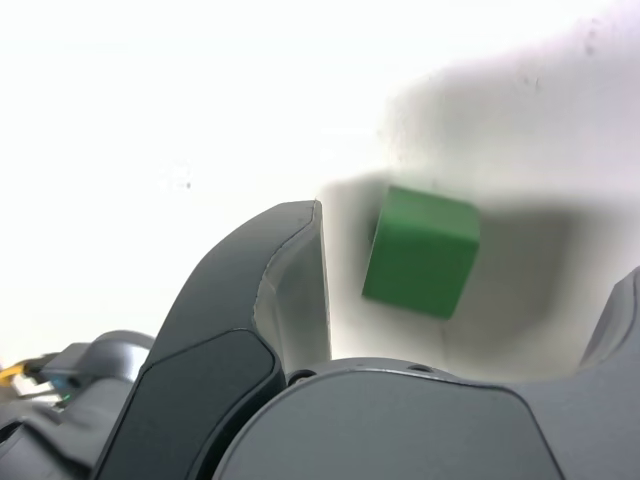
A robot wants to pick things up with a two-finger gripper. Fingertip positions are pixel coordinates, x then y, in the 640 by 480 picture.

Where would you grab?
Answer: [[355, 221], [486, 254]]

